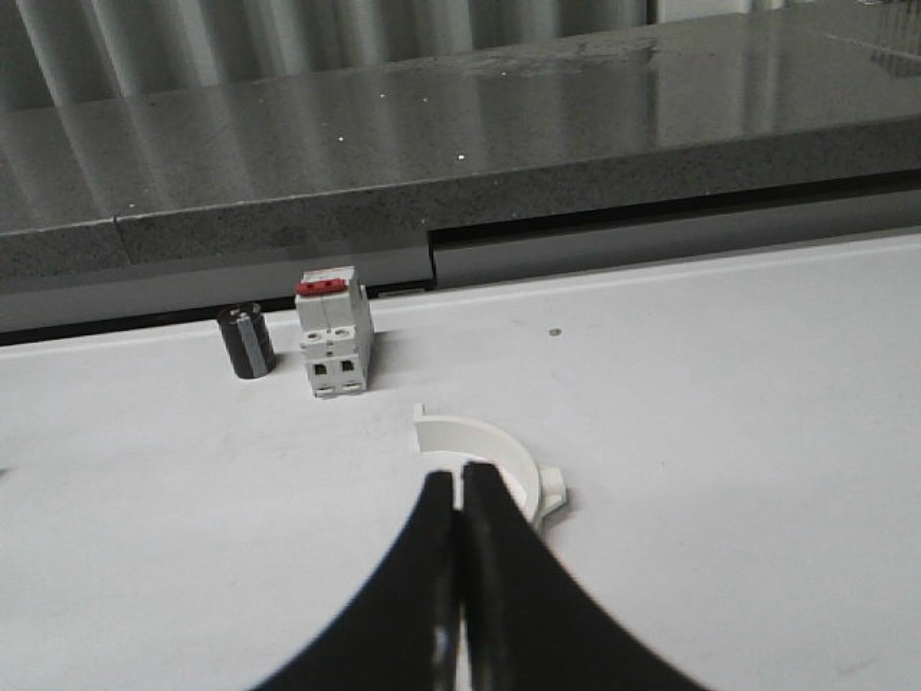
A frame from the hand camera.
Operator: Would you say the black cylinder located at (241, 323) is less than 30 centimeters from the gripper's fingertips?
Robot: no
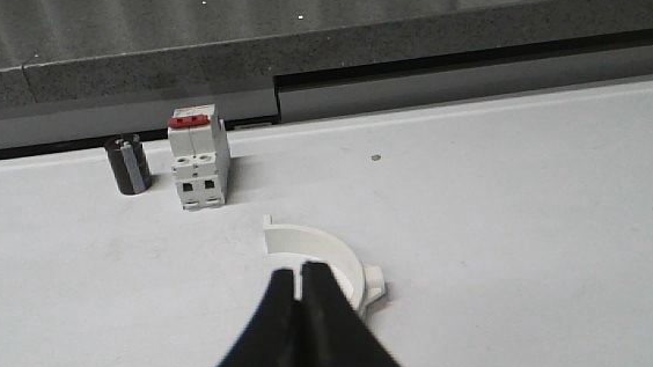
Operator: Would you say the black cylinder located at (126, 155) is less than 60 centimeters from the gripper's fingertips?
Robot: yes
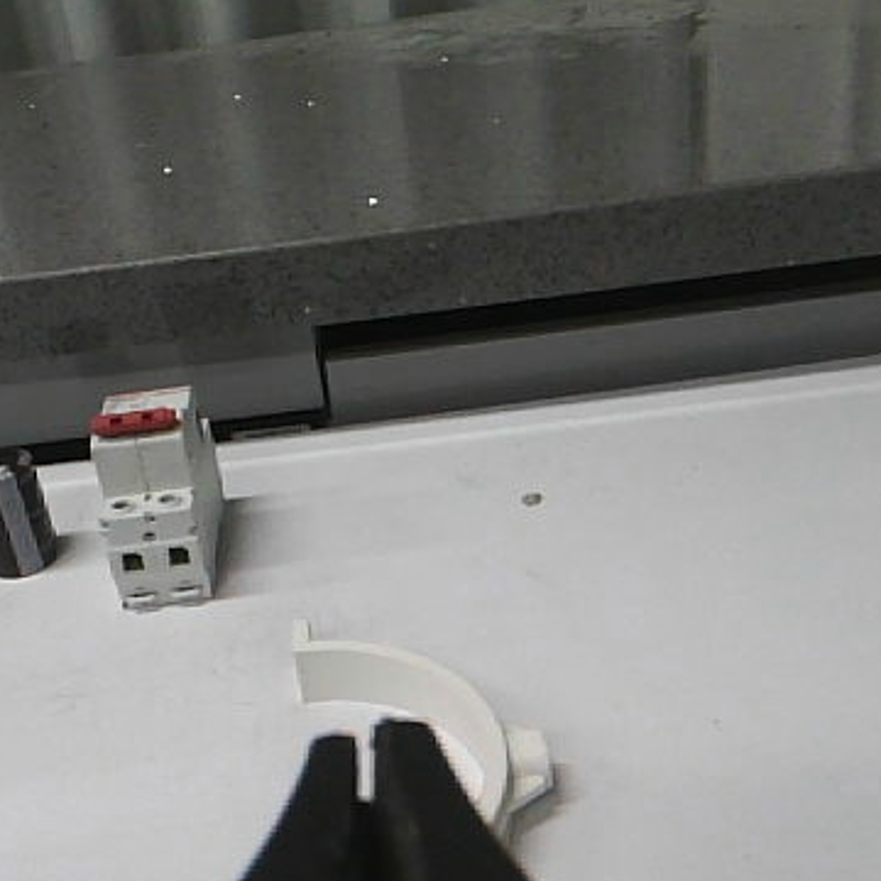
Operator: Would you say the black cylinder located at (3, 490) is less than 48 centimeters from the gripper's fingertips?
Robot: yes
